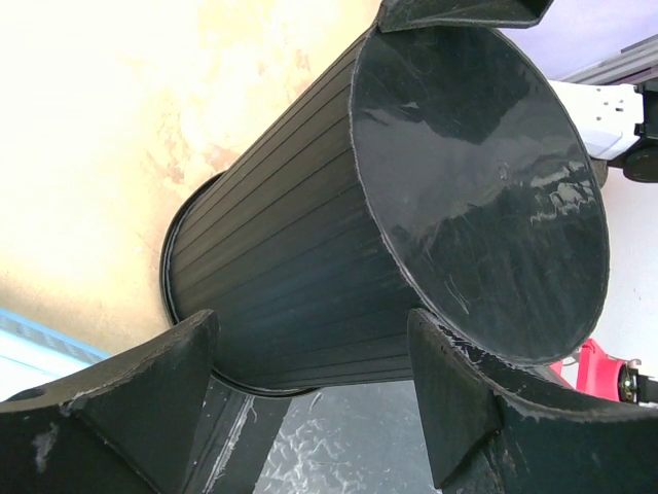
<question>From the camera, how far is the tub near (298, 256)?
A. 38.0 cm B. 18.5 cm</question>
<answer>B</answer>
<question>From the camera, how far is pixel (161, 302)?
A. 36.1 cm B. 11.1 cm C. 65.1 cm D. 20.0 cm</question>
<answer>A</answer>
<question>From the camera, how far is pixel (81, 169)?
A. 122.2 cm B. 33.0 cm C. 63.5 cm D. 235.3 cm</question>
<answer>B</answer>
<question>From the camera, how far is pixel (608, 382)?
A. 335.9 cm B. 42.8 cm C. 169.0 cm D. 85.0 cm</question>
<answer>D</answer>
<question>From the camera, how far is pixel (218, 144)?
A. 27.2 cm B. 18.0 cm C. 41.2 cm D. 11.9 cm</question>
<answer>C</answer>
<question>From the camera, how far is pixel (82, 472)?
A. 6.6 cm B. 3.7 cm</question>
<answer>A</answer>
